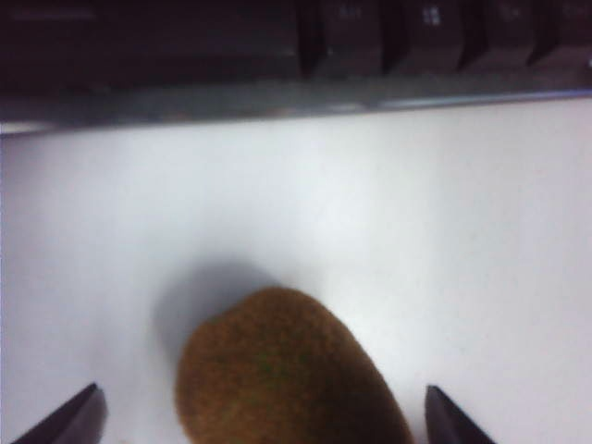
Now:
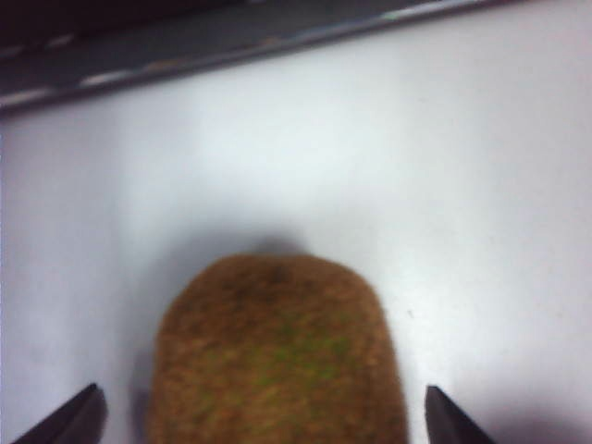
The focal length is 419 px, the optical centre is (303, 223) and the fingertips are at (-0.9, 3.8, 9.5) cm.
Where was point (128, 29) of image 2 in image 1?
[158, 88]
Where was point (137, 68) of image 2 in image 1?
[155, 117]
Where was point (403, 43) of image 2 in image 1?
[365, 128]
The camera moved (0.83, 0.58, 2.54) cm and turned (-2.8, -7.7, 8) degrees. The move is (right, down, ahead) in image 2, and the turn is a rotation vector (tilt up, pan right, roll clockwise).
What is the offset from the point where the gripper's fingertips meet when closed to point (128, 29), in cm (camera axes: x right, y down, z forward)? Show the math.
Same point in image 1: (158, 88)
Lens distortion: small
Without the rotation = (158, 88) rotated by (2.8, 7.7, -8) degrees = (199, 88)
Shift in x = 199 - 128 = 71 px
Pixels from centre = 199 - 303 = -104 px
Depth = (focal length × move right - pixels from centre × move ahead) / shift = (419 × 0.83 - (-104) × 2.54) / 71 = (347.77 - (-264.16)) / 71 = 611.93 / 71 = 8.6 cm
Right of the camera = (x - centre x) × depth / focal length = (128 - 303) × 8.6 / 419 = -3.6 cm
Down from the camera = (y - centre y) × depth / focal length = (29 - 223) × 8.6 / 419 = -4.0 cm
From the fingertips = (right, down, depth) - fingertips = (-3.6, -4.0, 8.6) - (-0.9, 3.8, 9.5) = (-2.7, -7.8, -0.9) cm
Would the fingertips close on that exact spot? no
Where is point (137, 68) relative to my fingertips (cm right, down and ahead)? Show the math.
Same point in image 1: (155, 117)
Lens distortion: small
Without the rotation = (155, 117) rotated by (2.8, 7.7, -8) degrees = (200, 117)
Shift in x = 200 - 137 = 63 px
Pixels from centre = 200 - 303 = -103 px
Depth = (focal length × move right - pixels from centre × move ahead) / shift = (419 × 0.83 - (-103) × 2.54) / 63 = (347.77 - (-261.62)) / 63 = 609.39 / 63 = 9.7 cm
Right of the camera = (x - centre x) × depth / focal length = (137 - 303) × 9.7 / 419 = -3.8 cm
Down from the camera = (y - centre y) × depth / focal length = (68 - 223) × 9.7 / 419 = -3.6 cm
From the fingertips = (right, down, depth) - fingertips = (-3.8, -3.6, 9.7) - (-0.9, 3.8, 9.5) = (-2.9, -7.4, 0.2) cm
Would the fingertips close on that exact spot? no
